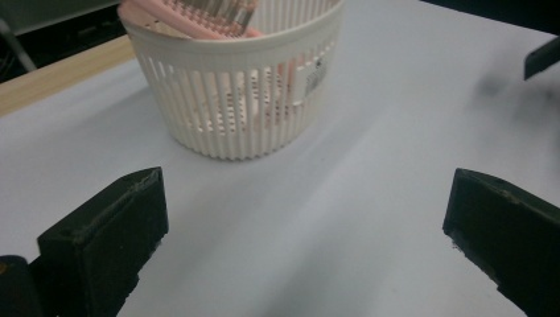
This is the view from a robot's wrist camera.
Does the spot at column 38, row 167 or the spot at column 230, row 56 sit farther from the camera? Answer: the spot at column 38, row 167
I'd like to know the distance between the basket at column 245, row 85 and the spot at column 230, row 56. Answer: 21 millimeters
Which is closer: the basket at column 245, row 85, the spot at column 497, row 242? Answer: the spot at column 497, row 242
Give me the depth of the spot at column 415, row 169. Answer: 227 millimeters
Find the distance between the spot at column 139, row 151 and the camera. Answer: 229 millimeters
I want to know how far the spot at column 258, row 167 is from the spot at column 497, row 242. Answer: 168 millimeters
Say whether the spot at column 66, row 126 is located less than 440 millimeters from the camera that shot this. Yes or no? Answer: yes
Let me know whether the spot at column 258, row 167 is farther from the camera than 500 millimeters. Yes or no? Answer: no
